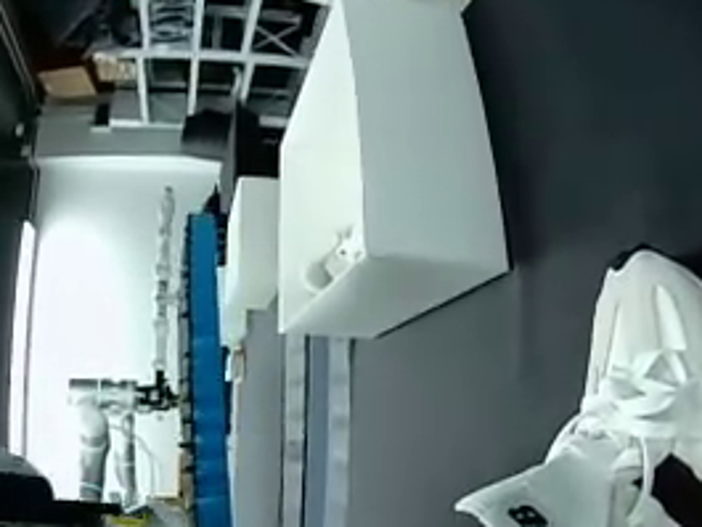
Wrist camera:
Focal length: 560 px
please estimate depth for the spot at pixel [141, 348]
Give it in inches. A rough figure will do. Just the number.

179

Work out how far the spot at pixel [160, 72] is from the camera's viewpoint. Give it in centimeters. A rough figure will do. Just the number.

452

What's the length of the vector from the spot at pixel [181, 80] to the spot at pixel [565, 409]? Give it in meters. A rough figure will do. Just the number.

4.94

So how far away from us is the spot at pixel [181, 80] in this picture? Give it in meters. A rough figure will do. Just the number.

4.71

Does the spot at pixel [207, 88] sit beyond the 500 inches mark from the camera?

No.

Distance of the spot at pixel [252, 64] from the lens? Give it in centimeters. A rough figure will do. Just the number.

435

